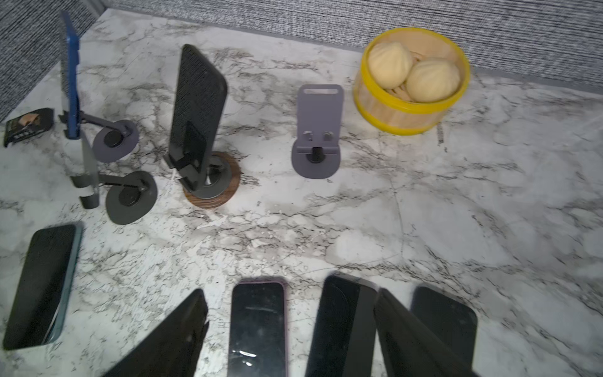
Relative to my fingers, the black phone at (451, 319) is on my right.
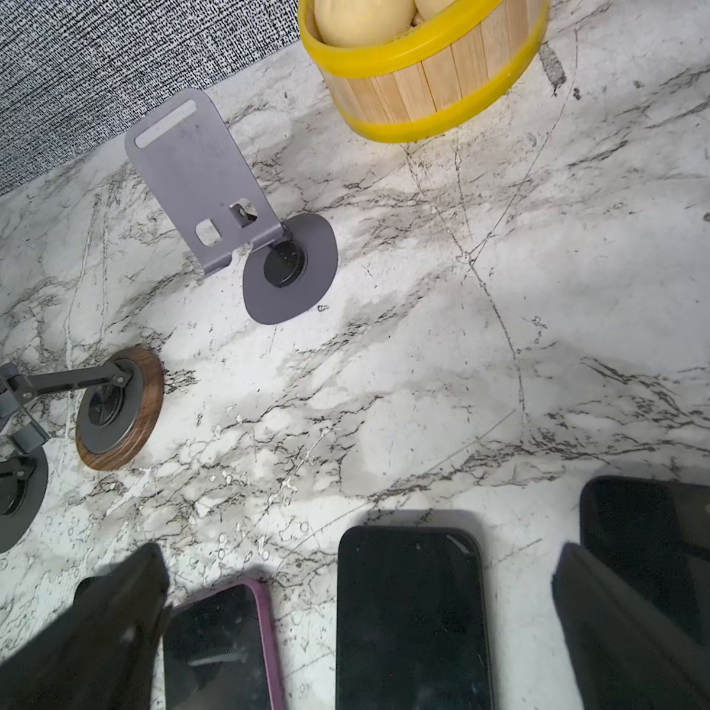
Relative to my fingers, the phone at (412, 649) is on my right.
